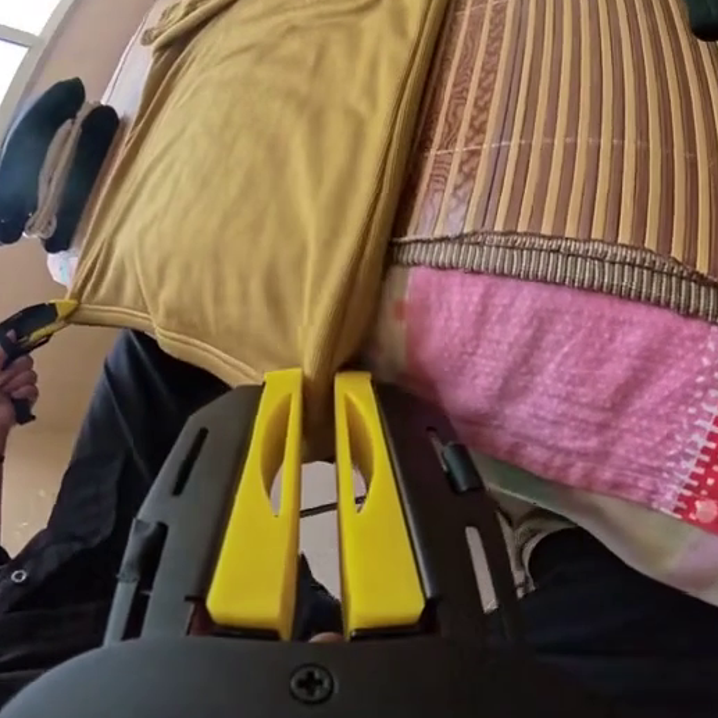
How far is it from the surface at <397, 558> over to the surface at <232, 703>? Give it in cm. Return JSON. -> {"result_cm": 4}
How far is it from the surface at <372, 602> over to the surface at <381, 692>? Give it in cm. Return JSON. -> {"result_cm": 2}
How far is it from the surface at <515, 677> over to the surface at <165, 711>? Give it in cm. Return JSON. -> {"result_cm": 5}
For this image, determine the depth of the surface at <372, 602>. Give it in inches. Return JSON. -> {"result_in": 2}
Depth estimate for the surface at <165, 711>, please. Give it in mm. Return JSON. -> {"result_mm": 34}
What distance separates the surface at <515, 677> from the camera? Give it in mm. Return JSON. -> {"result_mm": 43}
